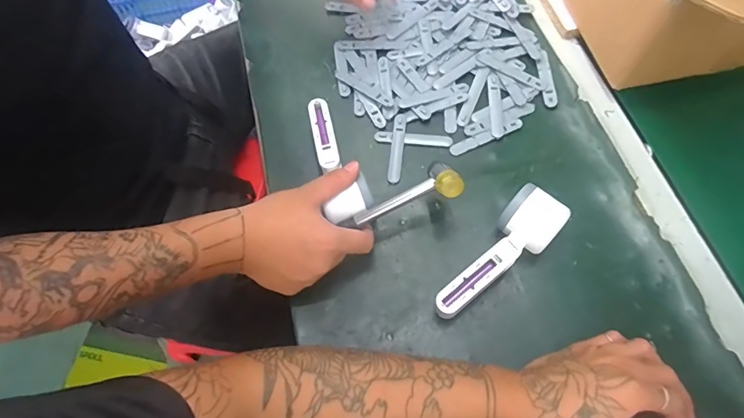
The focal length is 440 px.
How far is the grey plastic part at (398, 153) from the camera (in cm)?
54.0
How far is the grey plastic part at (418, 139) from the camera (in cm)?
54.6
